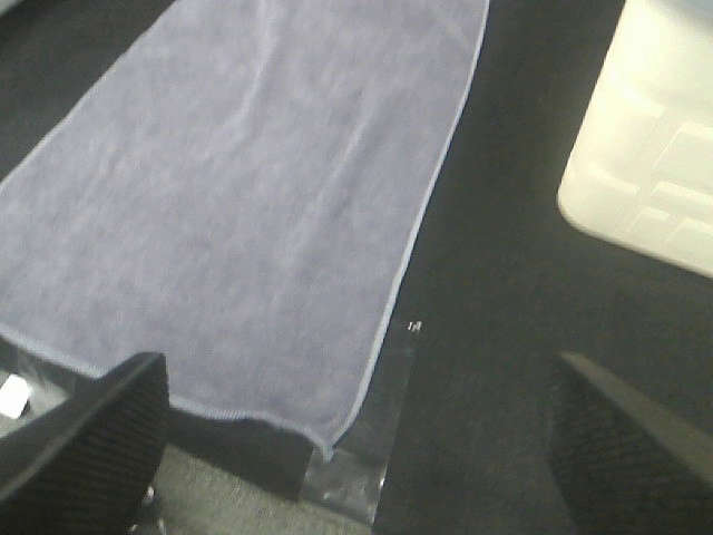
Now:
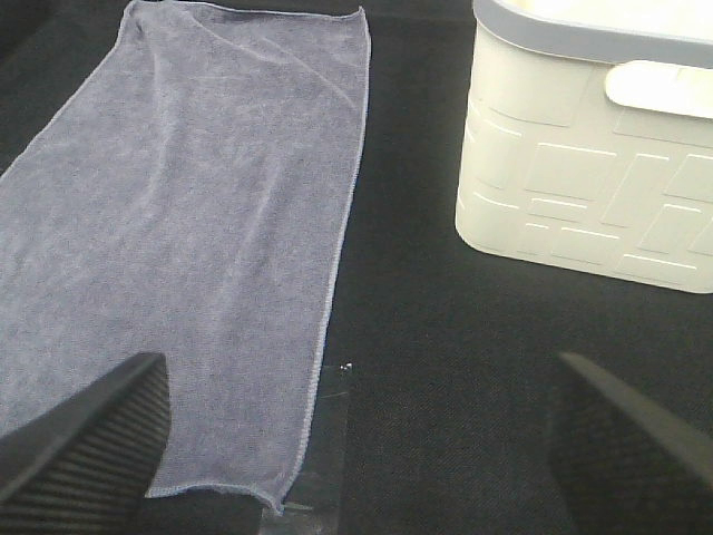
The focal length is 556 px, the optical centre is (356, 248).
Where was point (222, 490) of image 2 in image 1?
[277, 425]
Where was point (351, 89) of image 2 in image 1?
[466, 25]
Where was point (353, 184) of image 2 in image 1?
[452, 132]
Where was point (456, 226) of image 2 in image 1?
[558, 196]
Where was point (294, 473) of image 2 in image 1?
[349, 421]
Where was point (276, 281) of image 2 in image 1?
[356, 225]
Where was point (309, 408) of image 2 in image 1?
[371, 361]
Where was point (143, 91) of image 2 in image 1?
[247, 4]
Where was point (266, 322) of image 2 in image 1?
[341, 266]
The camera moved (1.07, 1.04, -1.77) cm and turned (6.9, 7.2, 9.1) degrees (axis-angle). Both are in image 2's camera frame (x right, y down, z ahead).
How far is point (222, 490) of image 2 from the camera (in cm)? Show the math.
Match in image 1: (277, 425)
Lens distortion: small
Without the rotation = (277, 425) rotated by (-6.9, -7.2, -9.1) degrees = (236, 524)
Disparity in y = 524 − 490 = 34 px
Pixels from centre = 524 − 248 = 276 px
Depth = (focal length × move down − pixels from centre × move ahead) ÷ disparity = (556 × 1.04 − 276 × (-1.77)) ÷ 34 = (578.24 − (-488.52)) ÷ 34 = 1066.76 ÷ 34 = 31.4 cm
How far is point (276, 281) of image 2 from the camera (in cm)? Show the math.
Match in image 1: (356, 225)
Lens distortion: small
Without the rotation = (356, 225) rotated by (-6.9, -7.2, -9.1) degrees = (288, 298)
Disparity in y = 298 − 281 = 17 px
Pixels from centre = 298 − 248 = 50 px
Depth = (focal length × move down − pixels from centre × move ahead) ÷ disparity = (556 × 1.04 − 50 × (-1.77)) ÷ 17 = (578.24 − (-88.5)) ÷ 17 = 666.74 ÷ 17 = 39.2 cm
